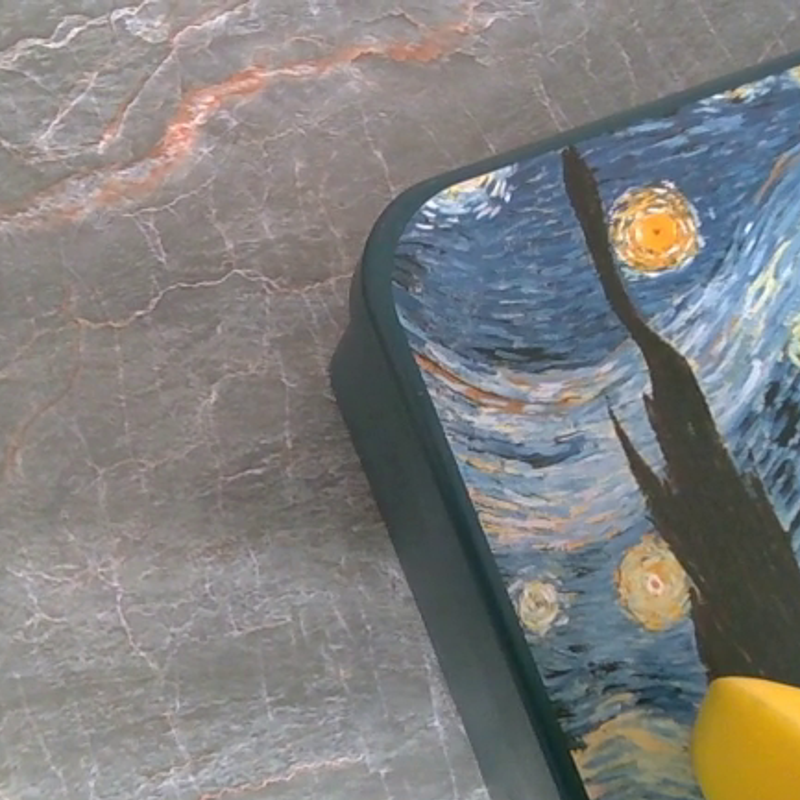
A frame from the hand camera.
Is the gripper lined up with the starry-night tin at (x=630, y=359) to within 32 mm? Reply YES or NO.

NO.

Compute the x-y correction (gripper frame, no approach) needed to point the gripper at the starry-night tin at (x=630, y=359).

Right by 40 mm and up by 40 mm.

